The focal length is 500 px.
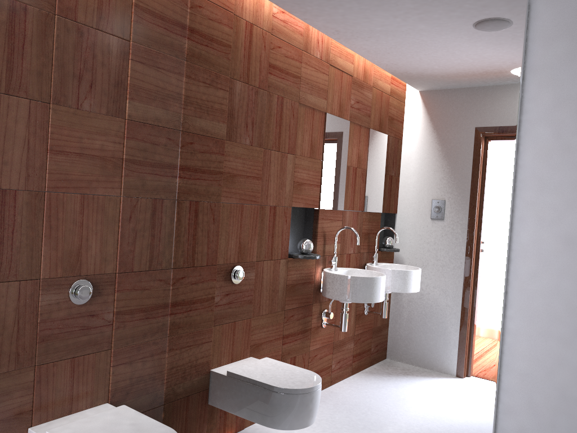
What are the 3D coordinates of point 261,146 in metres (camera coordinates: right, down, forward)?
(-0.11, -0.28, 2.01)

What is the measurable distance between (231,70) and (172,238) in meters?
0.79

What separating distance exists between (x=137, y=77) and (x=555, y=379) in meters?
1.85

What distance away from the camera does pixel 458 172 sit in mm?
1549

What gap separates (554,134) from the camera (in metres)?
1.42

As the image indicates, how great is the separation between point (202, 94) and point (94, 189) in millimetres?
631

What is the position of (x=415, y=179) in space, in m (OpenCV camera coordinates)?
(0.41, -0.12, 1.63)

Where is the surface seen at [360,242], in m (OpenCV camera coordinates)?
(0.25, 0.09, 1.74)

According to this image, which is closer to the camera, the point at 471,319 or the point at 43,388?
the point at 471,319

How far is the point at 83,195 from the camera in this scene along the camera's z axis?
1.93m

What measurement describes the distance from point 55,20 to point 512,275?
69.4 inches

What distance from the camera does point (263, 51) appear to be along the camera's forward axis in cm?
202

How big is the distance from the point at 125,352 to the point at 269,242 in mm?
792

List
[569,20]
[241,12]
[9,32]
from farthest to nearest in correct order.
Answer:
[241,12] → [9,32] → [569,20]

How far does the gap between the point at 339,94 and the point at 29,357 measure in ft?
4.81

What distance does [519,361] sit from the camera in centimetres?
146

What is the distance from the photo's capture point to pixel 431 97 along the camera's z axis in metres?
1.61

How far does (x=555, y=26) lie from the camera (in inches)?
55.9

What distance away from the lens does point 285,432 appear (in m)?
1.91

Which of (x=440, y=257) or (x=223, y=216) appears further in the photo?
(x=223, y=216)

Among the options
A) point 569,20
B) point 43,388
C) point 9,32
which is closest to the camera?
point 569,20

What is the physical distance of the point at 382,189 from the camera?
1697 mm
